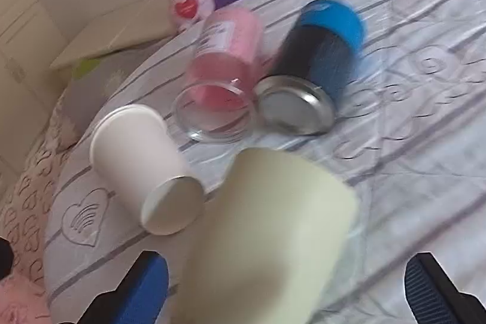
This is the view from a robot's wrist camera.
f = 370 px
Would tapping the cup from the right move it closer to the middle of the image?
no
With the camera turning rightward, would whatever is at the centre of the current view leave the shot earlier or later than the striped cloth near column 479, row 139?
earlier
